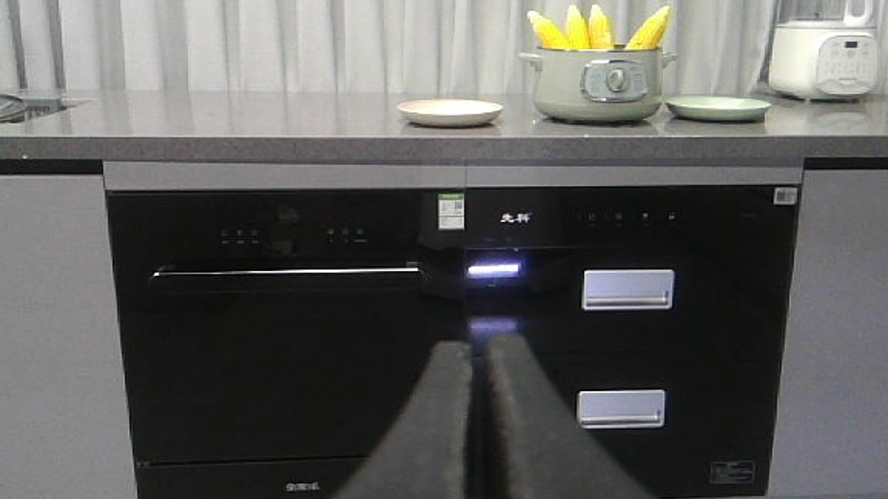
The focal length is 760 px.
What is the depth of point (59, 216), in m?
1.231
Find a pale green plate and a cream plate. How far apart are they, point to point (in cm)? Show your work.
Pale green plate: pixel (719, 108), depth ≈ 142.4 cm
Cream plate: pixel (450, 111), depth ≈ 145.5 cm
Offset across the image ≈ 49.9 cm
Depth offset = 145.5 - 142.4 = 3.1 cm
Distance = sqrt(offset across the image^2 + depth offset^2) = sqrt(49.9^2 + 3.1^2) = 50.0 cm
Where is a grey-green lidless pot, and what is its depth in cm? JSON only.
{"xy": [597, 85], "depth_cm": 133.7}
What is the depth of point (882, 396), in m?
1.454
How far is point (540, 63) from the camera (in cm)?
141.6
